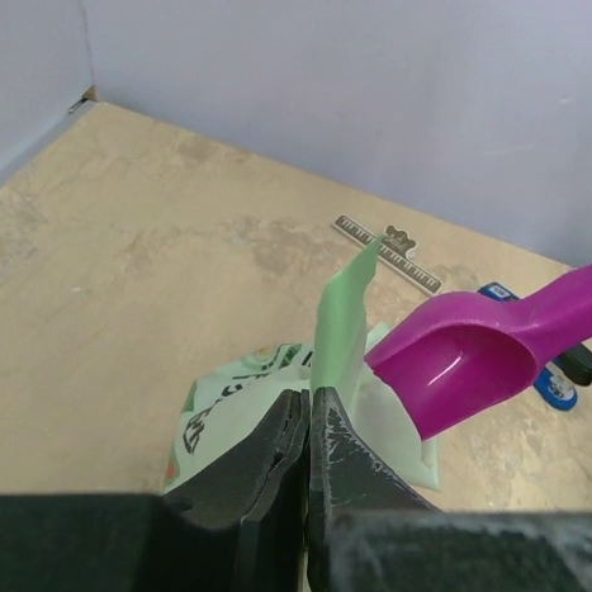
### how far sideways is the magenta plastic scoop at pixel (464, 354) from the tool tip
6.3cm right

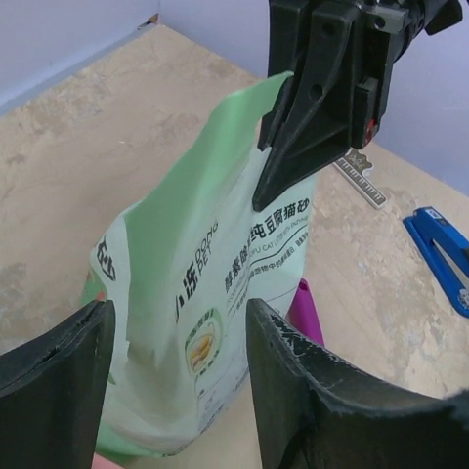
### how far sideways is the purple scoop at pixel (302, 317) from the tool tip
11.4cm right

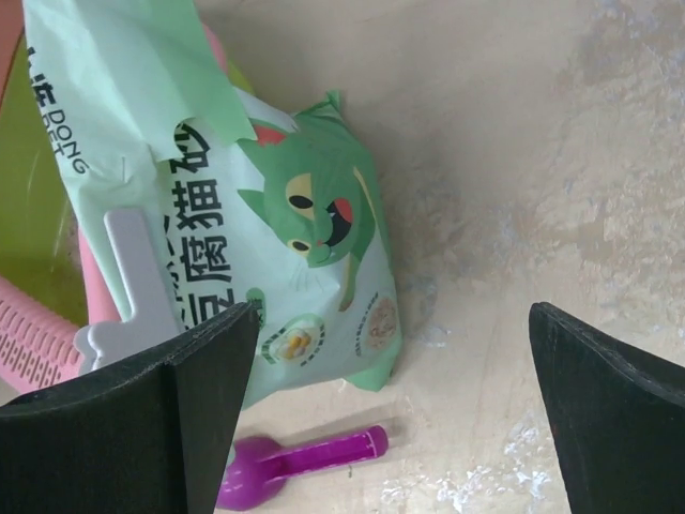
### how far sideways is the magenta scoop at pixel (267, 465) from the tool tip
10.9cm left

